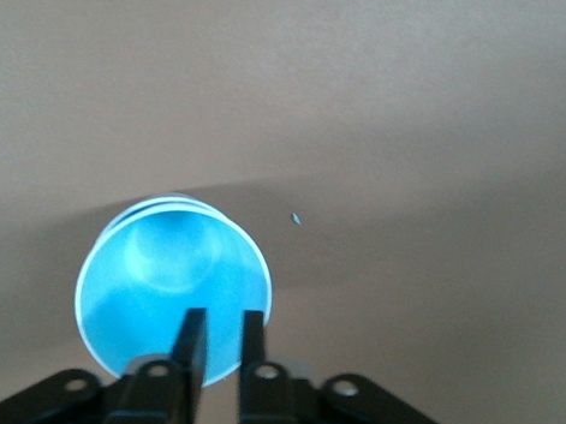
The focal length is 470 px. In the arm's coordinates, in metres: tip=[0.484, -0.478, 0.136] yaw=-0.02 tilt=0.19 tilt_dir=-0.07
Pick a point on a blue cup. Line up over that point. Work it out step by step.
Blue cup: at (171, 256)
Spot straight below the gripper: (201, 267)
Error right in the image ≈ -0.017 m
Error up in the image ≈ 0.006 m
Image right, in the arm's axes = (cos(yaw), sin(yaw)) = (cos(-0.02), sin(-0.02)) = (1.000, -0.020)
Image up, in the arm's axes = (-sin(yaw), cos(yaw)) = (0.020, 1.000)
Move = error right × image right + error up × image up = -0.017 × (1.000, -0.020) + 0.006 × (0.020, 1.000) = (-0.017, 0.006) m
New position = tip + move = (0.484, -0.478) + (-0.017, 0.006) = (0.467, -0.472) m
Distance to move = √((-0.017)² + 0.006²) = 0.018 m
Lined up before moving (within 0.02 m)? 0.018 < 0.02, so yes
